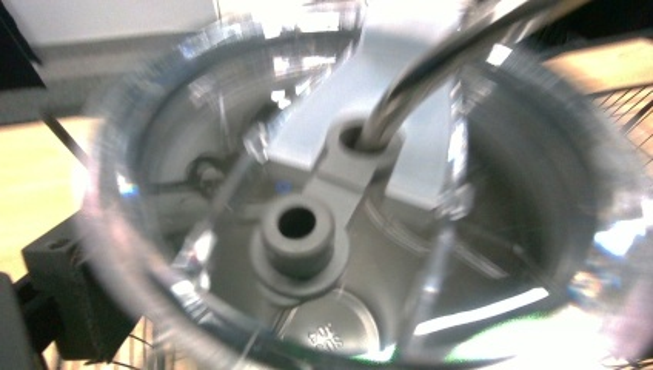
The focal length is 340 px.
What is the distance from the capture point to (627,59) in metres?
0.353

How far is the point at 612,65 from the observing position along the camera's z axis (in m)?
0.346

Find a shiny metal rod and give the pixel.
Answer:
(430, 70)

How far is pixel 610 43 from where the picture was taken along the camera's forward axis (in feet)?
1.224

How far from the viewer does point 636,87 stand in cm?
32.4

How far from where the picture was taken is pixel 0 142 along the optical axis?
0.898 ft

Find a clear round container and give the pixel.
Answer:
(347,224)

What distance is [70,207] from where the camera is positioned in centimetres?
23.6

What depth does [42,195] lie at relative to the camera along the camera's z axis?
242 millimetres
